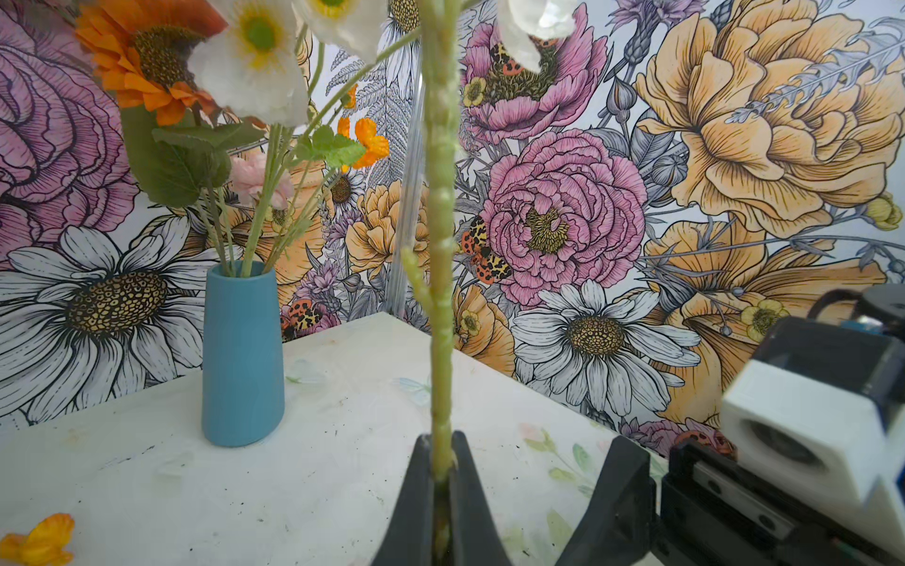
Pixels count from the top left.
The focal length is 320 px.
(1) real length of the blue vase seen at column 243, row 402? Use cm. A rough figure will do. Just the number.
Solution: 21
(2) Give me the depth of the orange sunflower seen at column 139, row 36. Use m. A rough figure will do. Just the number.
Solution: 0.20
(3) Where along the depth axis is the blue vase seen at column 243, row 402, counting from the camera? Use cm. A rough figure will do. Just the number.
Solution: 40
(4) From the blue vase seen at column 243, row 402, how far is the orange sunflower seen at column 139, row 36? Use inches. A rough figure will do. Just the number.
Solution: 14
